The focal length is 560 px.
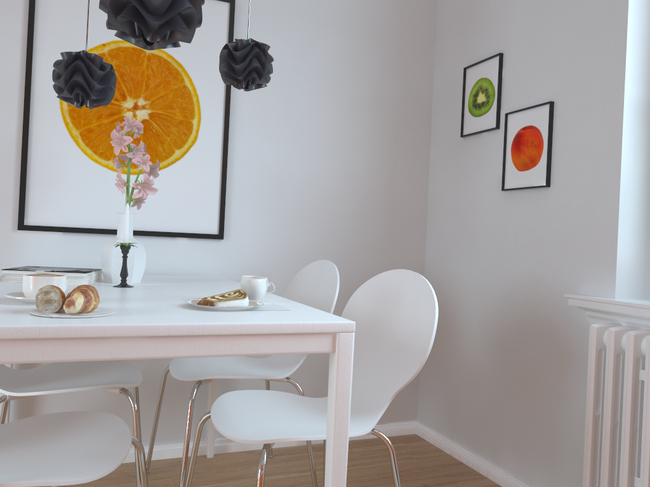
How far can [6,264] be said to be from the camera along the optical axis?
84.5 inches

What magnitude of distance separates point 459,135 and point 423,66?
17.5 inches

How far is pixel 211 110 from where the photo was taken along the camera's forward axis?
2.42 metres

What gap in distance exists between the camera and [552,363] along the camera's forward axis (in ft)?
6.77

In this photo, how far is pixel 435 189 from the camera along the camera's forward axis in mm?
2794

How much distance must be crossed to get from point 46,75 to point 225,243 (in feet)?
3.17

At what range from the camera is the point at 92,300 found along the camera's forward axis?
1.16m

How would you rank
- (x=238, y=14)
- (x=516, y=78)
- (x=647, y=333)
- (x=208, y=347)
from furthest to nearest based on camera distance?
1. (x=238, y=14)
2. (x=516, y=78)
3. (x=647, y=333)
4. (x=208, y=347)

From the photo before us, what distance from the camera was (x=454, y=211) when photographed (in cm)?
264

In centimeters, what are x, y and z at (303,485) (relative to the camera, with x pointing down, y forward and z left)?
(96, 217, 2)

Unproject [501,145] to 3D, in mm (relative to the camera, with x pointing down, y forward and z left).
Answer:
(-386, 2367, -815)

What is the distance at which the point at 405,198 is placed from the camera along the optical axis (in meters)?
2.81

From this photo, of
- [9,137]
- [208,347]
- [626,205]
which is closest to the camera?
[208,347]

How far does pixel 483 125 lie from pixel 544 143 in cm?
38

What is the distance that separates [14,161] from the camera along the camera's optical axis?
215 centimetres

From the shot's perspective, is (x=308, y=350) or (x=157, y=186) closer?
(x=308, y=350)

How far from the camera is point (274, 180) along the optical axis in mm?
2545

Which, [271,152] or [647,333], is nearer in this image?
[647,333]

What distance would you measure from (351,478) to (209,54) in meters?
1.86

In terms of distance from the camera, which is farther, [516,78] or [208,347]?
[516,78]

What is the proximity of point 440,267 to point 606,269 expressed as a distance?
3.03 ft

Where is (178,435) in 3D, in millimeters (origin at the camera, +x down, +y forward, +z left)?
(849, 2400, 552)

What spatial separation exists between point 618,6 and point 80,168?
2.03 meters
